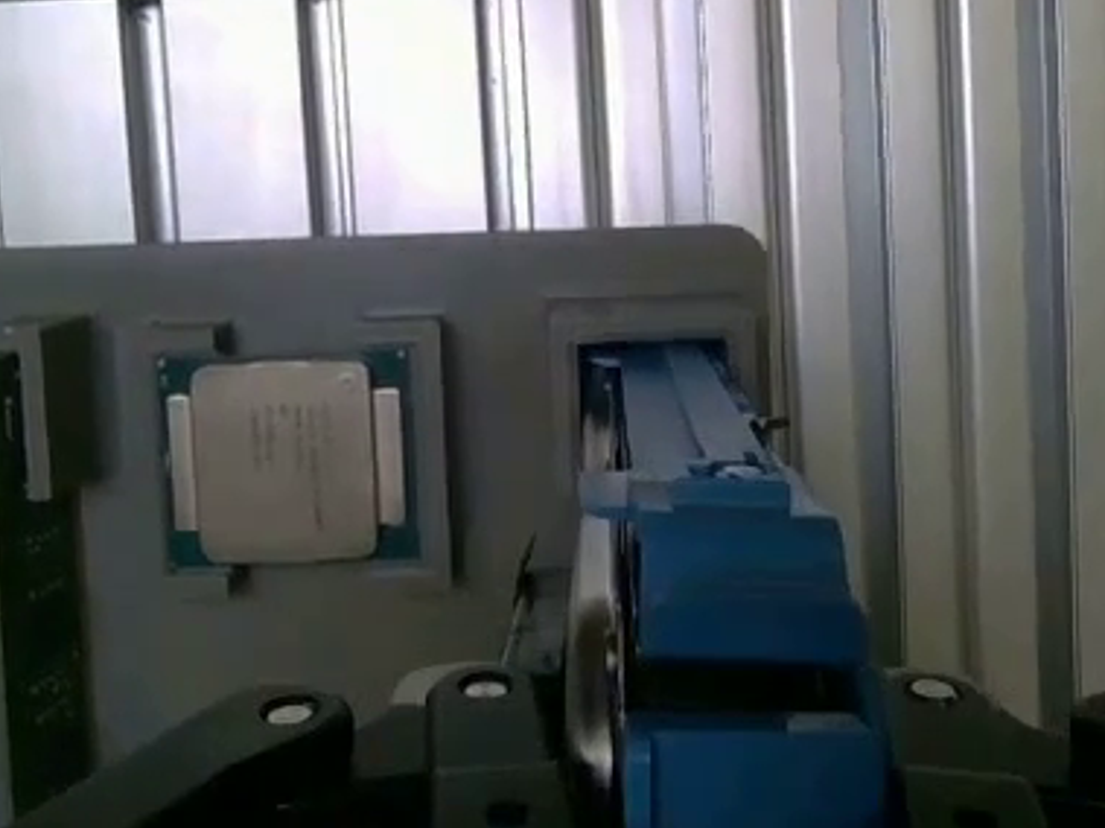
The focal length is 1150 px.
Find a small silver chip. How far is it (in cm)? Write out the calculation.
Position in the image: (278, 427)
Opposite edges: (281, 364), (289, 562)
Size in pixels = sqrt((289 - 281)^2 + (562 - 364)^2) = 198 px
True size: about 4.2 cm
Depth = focal length * true size / size in pixels = 1150 * 4.2 / 198 = 24.4 cm
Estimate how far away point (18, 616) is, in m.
0.228
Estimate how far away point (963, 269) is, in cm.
25.8
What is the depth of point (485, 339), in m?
0.248
